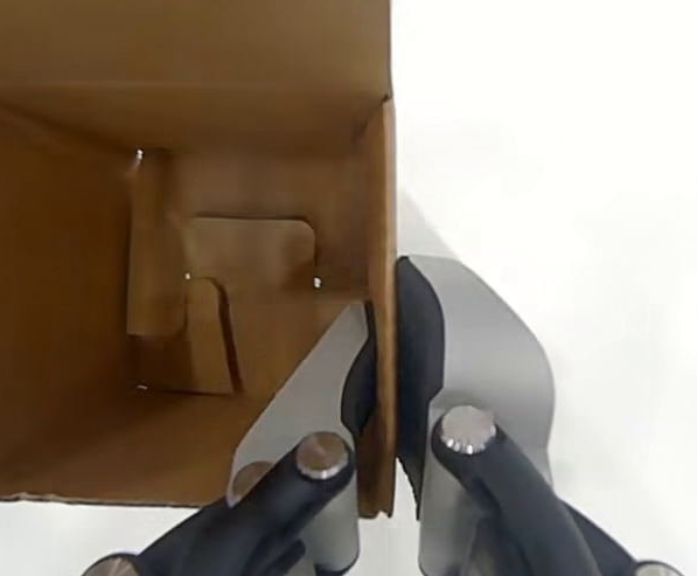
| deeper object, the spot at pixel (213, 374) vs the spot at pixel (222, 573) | the spot at pixel (213, 374) |
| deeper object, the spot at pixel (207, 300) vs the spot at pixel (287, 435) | the spot at pixel (207, 300) |
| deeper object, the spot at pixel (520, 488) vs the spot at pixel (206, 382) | the spot at pixel (206, 382) |
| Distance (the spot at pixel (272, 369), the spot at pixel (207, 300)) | 3.4 centimetres |
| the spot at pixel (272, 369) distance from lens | 20.3 centimetres |
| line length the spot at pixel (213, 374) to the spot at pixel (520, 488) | 15.1 centimetres |
